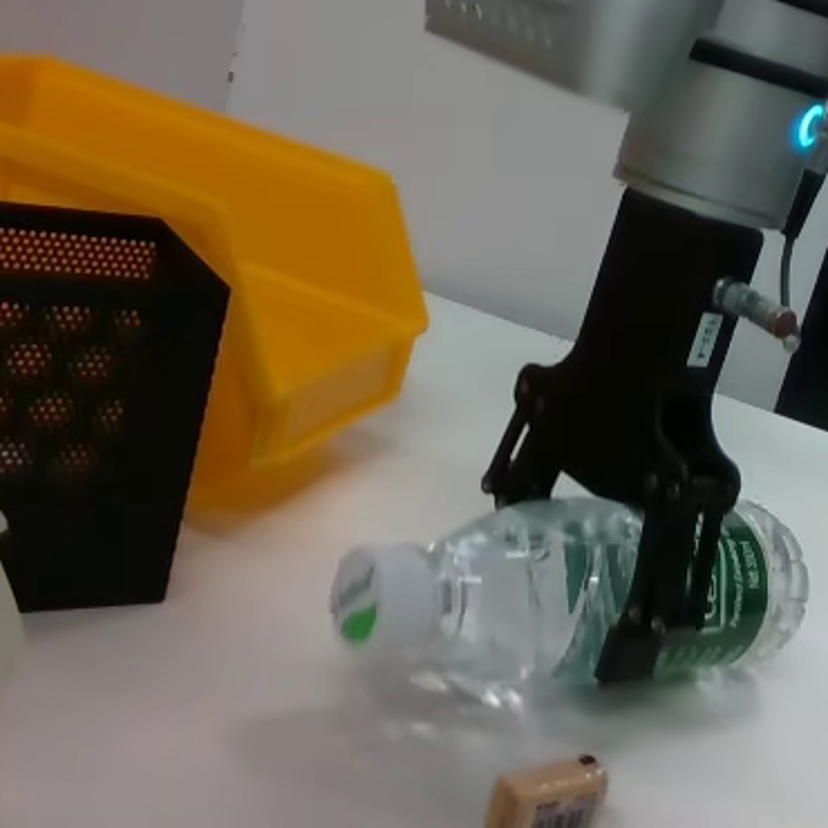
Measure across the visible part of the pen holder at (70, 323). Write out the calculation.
True span ≈ 12.8 cm
Edge pixels: (27, 610), (87, 214)
Span in pixels = √((87 − 27)² + (610 − 214)²) = 401 px
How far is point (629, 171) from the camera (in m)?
0.41
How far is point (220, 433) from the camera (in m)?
0.48
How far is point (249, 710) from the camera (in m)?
0.40
